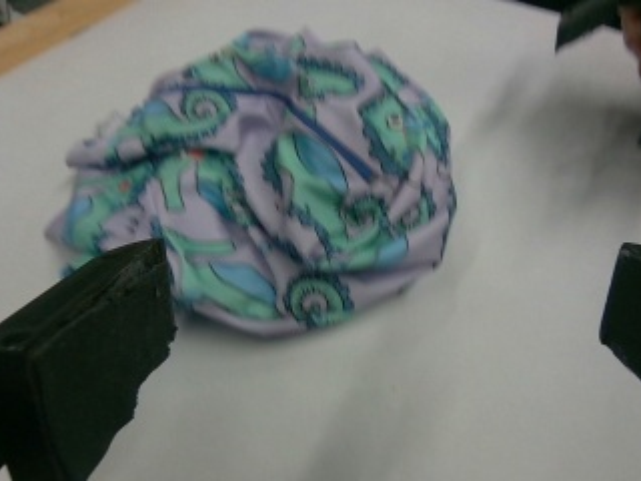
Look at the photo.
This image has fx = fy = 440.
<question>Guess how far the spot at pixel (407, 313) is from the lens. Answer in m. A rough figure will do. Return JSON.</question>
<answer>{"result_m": 0.23}</answer>
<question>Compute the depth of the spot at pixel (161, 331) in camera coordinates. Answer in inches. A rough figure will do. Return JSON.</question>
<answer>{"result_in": 3}</answer>
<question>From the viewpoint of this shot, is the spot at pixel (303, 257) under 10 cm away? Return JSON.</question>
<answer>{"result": false}</answer>
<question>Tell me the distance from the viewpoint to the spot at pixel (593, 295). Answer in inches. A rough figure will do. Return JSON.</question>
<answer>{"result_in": 9}</answer>
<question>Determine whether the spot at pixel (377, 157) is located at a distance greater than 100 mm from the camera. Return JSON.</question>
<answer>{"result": true}</answer>
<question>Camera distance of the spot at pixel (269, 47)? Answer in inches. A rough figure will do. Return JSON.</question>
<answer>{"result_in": 10}</answer>
